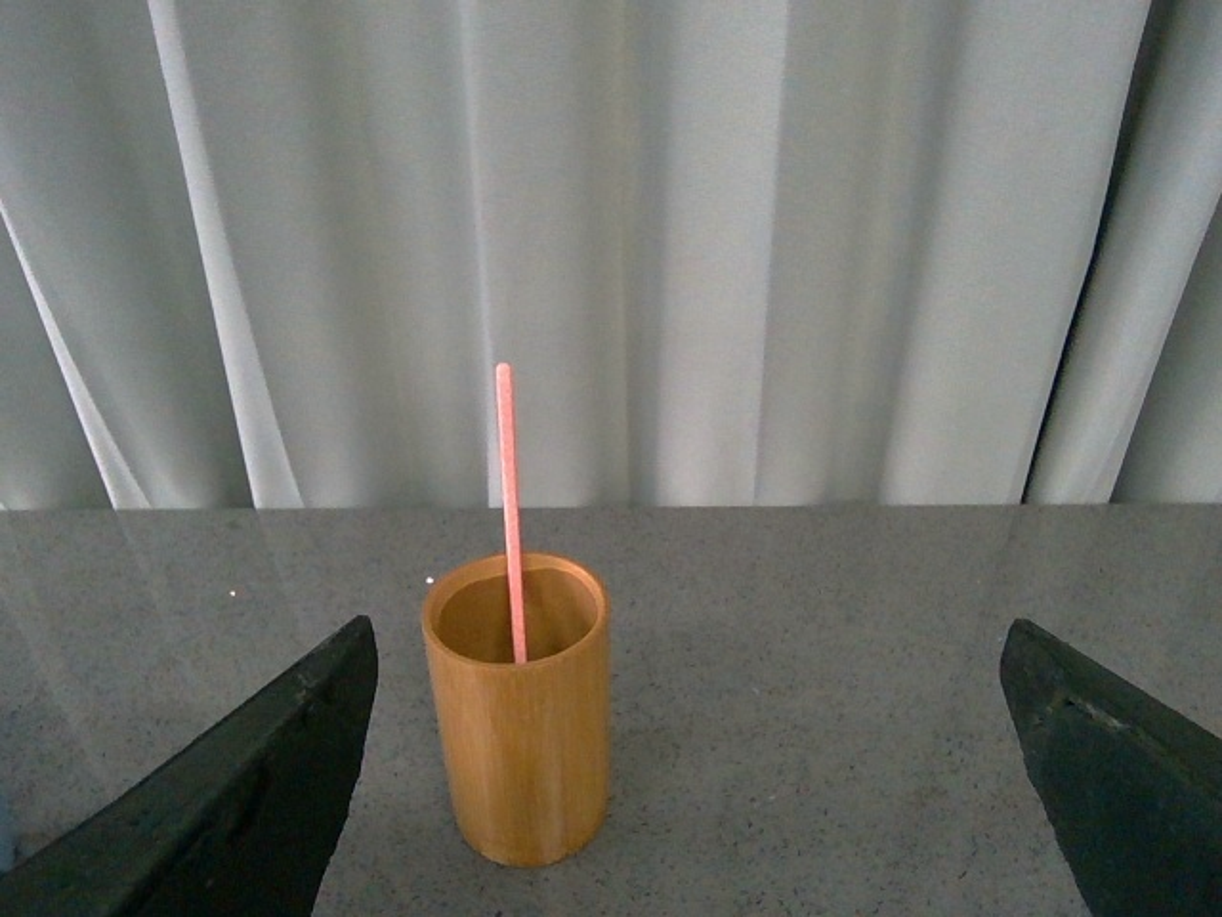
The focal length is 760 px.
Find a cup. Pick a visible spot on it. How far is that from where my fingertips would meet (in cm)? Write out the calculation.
Where the fingertips would meet: at (672, 639), depth ≈ 10.0 cm
Cup: at (524, 726), depth ≈ 32.2 cm
Ahead = object depth - fingertip depth = 32.2 - 10.0 = 22.2 cm
Right of the fingertips ≈ -4.5 cm
Down from the fingertips ≈ 8.7 cm
Total distance = sqrt(ahead^2 + right^2 + down^2) = sqrt(22.2^2 + (-4.5)^2 + 8.7^2) = 24.3 cm
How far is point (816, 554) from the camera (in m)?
0.589
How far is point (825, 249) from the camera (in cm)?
54.6
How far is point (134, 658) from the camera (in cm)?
50.0
